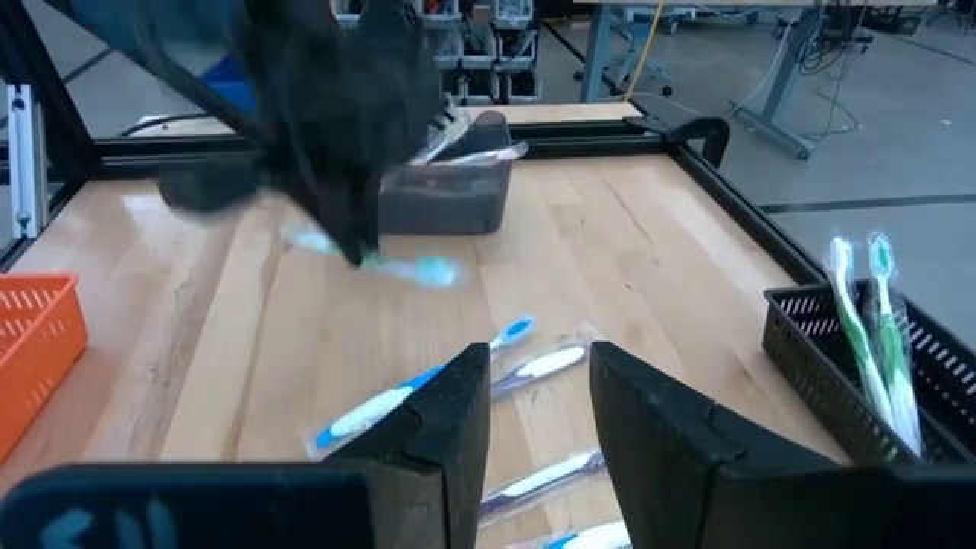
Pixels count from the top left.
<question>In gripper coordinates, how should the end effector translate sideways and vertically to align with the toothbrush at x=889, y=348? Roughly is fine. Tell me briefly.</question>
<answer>The gripper should go 28 cm right and 12 cm down.</answer>
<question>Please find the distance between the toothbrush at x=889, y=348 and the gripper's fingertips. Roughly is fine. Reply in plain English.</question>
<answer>Straight-line range from the fingertips to the toothbrush at x=889, y=348: 37 cm.</answer>
